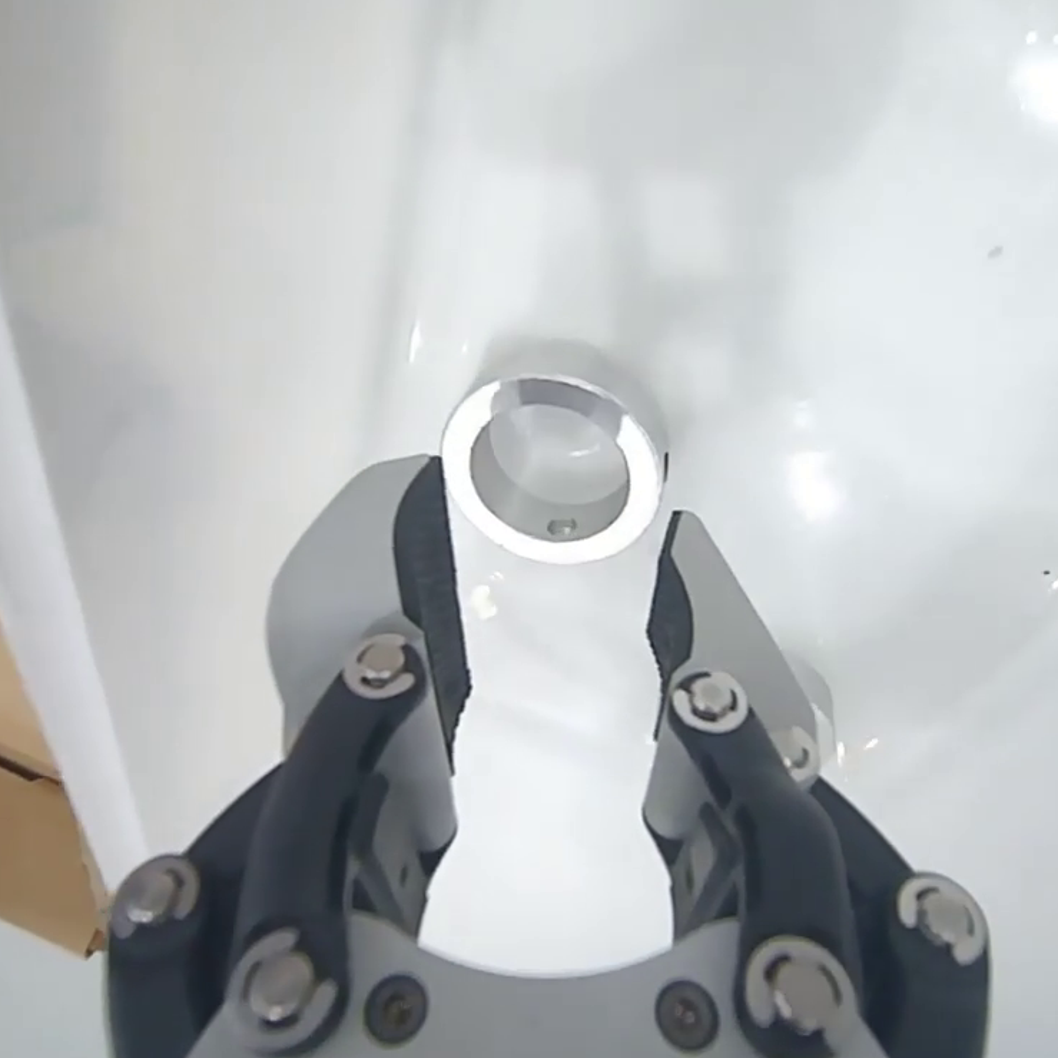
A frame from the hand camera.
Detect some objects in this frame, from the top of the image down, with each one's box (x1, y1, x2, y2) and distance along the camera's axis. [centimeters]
- silver metal ring: [441, 354, 667, 564], 16.7 cm
- silver metal ring: [896, 873, 988, 966], 7.0 cm

